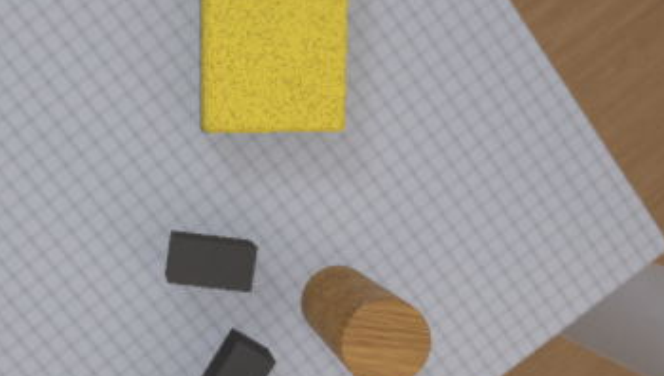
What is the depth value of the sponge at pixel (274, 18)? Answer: ~12.8 inches
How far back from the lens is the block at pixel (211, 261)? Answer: ~12.9 inches
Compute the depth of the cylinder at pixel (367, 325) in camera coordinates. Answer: ~11.8 inches
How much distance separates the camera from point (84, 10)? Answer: ~12.6 inches
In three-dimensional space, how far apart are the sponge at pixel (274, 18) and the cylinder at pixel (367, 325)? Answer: ~6.0 inches
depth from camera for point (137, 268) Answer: ~13.4 inches
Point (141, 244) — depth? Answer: ~13.4 inches
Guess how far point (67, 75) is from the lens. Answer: ~12.6 inches
